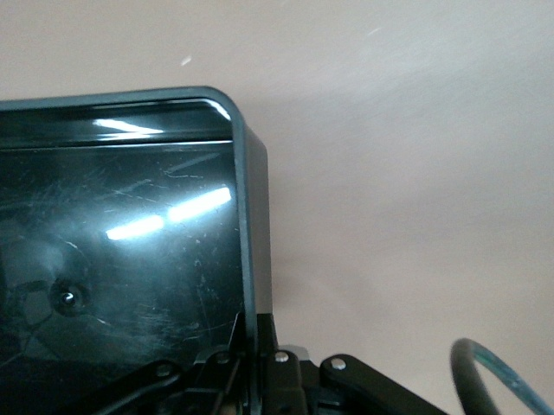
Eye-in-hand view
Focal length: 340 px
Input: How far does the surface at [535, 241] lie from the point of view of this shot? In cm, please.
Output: 27.3
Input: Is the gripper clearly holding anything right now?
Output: Can't tell from this view
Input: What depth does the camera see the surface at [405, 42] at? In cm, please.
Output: 24.3
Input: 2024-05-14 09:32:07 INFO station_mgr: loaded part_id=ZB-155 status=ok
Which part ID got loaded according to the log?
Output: ZB-155
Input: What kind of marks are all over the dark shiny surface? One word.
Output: Scratches
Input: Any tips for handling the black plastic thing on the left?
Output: Grip it by the rim
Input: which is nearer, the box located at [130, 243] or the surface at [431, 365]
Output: box located at [130, 243]
